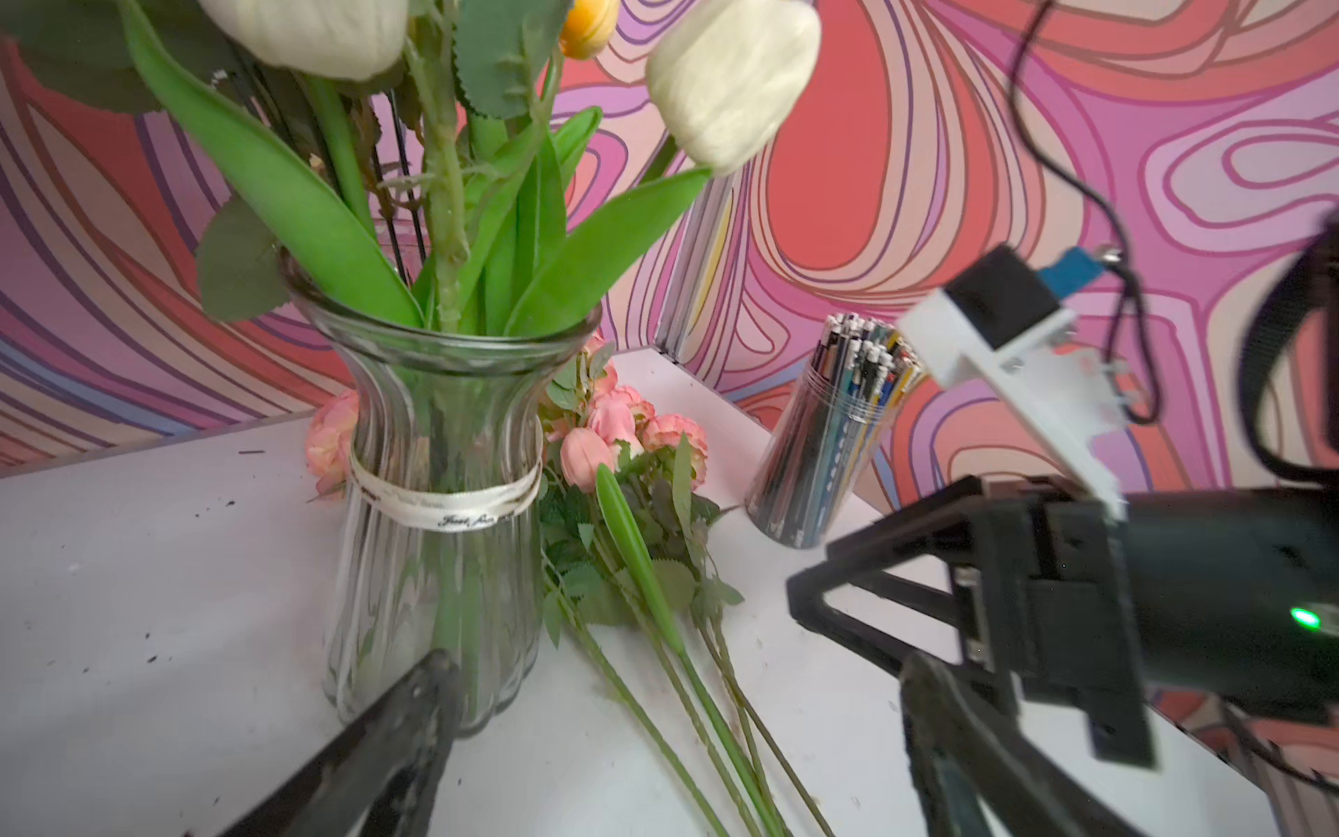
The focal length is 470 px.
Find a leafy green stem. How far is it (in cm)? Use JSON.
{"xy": [328, 109], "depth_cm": 11.2}
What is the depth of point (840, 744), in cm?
29.7
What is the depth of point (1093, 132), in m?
0.406
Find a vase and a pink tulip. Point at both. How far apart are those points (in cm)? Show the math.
Vase: at (439, 582), depth ≈ 19.7 cm
Pink tulip: at (583, 455), depth ≈ 32.9 cm
Difference in the image plane ≈ 5.3 cm
Depth difference = 32.9 − 19.7 = 13.2 cm
Total distance = √(difference in the image plane² + depth difference²) = √(5.3² + 13.2²) = 14.2 cm
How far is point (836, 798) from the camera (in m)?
0.270
